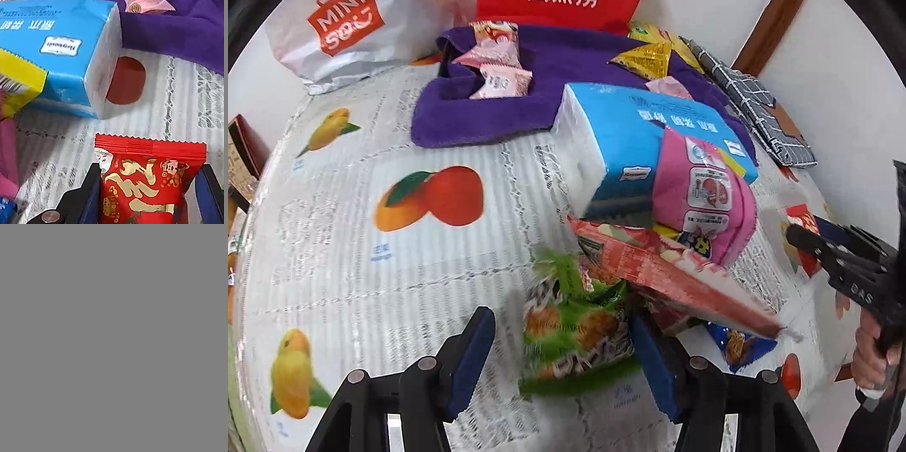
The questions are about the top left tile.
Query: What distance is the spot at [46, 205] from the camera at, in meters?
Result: 0.159 meters.
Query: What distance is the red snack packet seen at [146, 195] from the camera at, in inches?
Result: 3.9 inches.
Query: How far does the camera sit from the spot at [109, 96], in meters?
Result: 0.204 meters.
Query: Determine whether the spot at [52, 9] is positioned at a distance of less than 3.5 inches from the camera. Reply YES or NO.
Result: NO.
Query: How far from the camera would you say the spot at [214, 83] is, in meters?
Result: 0.200 meters.
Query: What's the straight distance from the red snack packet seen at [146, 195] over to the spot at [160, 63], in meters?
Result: 0.146 meters.
